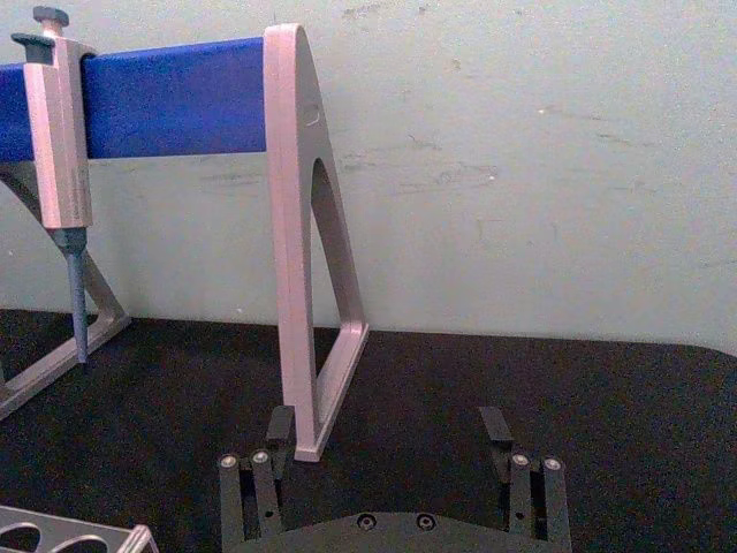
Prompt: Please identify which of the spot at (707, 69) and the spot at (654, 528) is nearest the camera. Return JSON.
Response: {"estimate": "spot at (654, 528)"}

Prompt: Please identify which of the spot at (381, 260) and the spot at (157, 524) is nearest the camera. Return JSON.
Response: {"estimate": "spot at (157, 524)"}

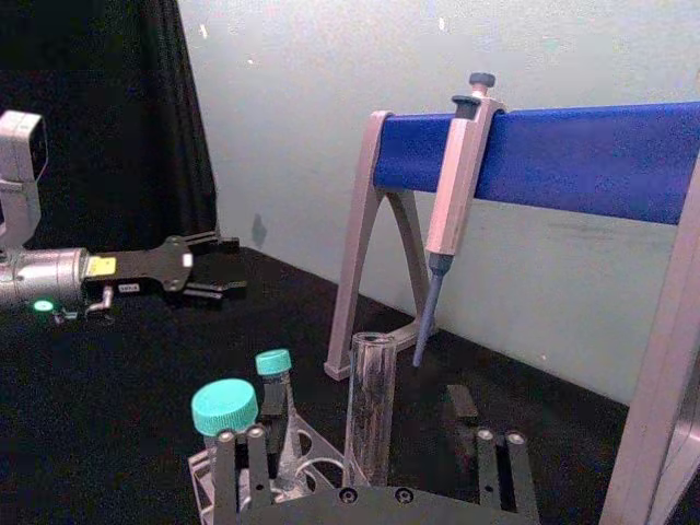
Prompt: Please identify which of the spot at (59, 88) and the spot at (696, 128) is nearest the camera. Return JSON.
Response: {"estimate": "spot at (696, 128)"}

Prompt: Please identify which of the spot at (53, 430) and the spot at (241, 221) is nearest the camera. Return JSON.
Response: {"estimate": "spot at (53, 430)"}

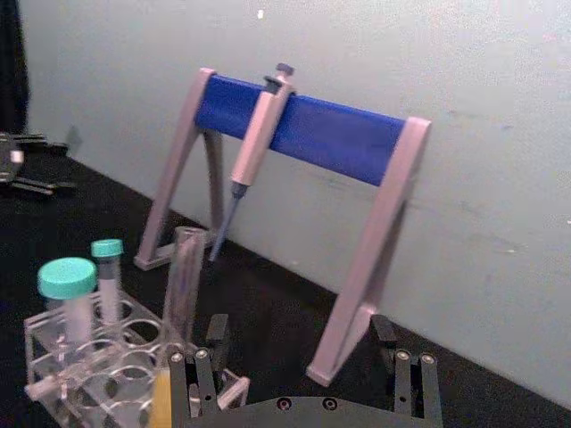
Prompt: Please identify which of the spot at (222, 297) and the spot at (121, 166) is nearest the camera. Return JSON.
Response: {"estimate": "spot at (222, 297)"}

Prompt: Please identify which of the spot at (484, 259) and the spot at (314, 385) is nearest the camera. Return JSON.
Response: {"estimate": "spot at (314, 385)"}

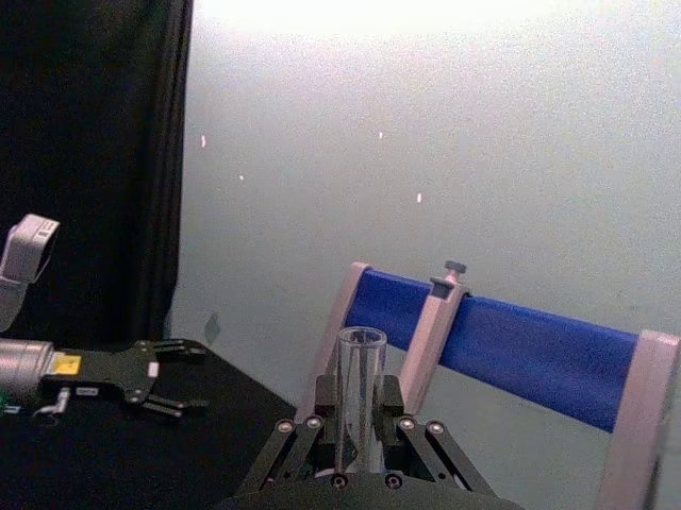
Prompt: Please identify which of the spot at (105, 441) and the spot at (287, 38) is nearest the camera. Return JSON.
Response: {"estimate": "spot at (105, 441)"}

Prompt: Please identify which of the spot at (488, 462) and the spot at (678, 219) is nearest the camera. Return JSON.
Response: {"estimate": "spot at (678, 219)"}

